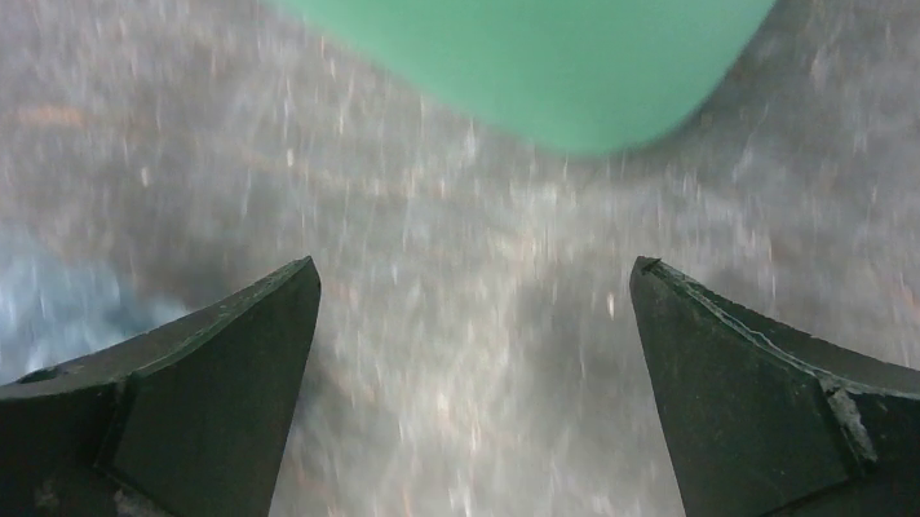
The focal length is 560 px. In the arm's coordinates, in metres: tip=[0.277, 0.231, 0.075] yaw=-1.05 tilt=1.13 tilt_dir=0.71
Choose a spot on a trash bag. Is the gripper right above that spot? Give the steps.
Trash bag: at (31, 310)
Where the gripper would land: (545, 287)
Offset right in the image ≈ -0.168 m
Offset up in the image ≈ -0.009 m
Image right, in the arm's axes = (cos(yaw), sin(yaw)) = (cos(-1.05), sin(-1.05)) = (0.498, -0.867)
Image up, in the arm's axes = (-sin(yaw), cos(yaw)) = (0.867, 0.498)
Move = offset right · image right + offset up · image up = -0.168 · (0.498, -0.867) + (-0.009) · (0.867, 0.498) = (-0.091, 0.141) m
Target = tip + move = (0.277, 0.231) + (-0.091, 0.141) = (0.186, 0.372) m
Distance to move = √((-0.091)² + 0.141²) = 0.168 m
Lined up (within 0.02 m)? 0.168 ≥ 0.02, so no
